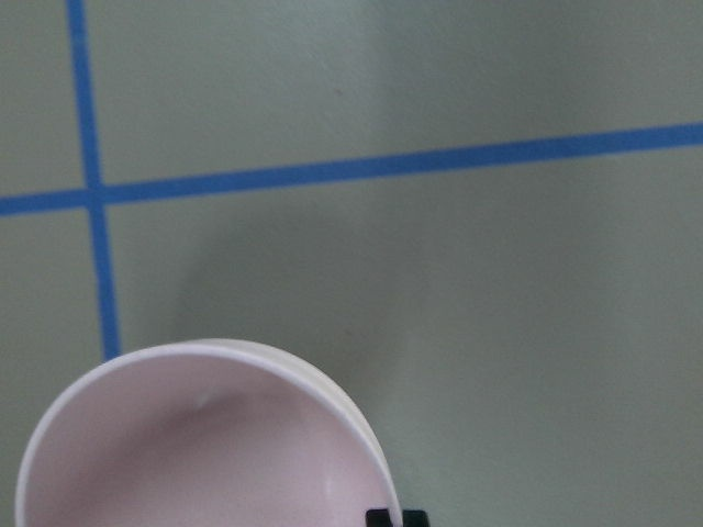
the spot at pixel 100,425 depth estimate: 18.4 cm
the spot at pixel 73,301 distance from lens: 28.5 cm
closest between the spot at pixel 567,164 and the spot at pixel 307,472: The spot at pixel 307,472
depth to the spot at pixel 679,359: 24.7 cm
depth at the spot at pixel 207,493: 21.7 cm
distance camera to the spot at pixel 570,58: 25.4 cm
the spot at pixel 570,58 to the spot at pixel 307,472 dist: 23.5 cm
